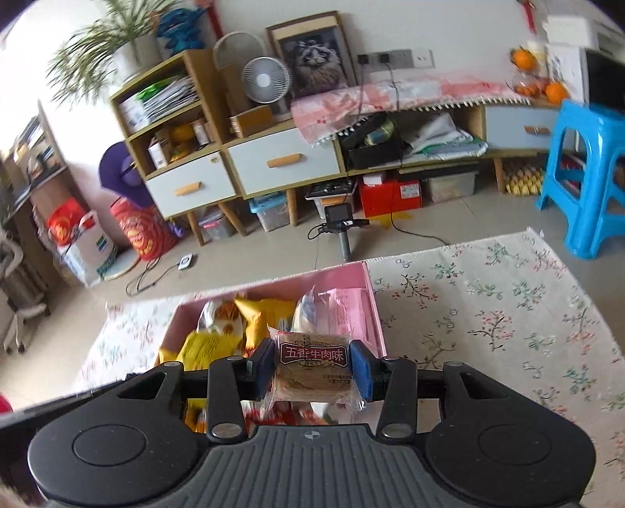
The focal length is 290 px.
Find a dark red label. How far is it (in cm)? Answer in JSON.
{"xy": [314, 355], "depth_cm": 12.4}
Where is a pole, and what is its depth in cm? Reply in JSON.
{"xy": [340, 223], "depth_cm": 88.0}
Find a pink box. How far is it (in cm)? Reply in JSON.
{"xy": [375, 309], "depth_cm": 25.9}
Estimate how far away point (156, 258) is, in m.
1.282
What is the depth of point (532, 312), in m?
0.252
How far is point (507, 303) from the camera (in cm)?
27.4
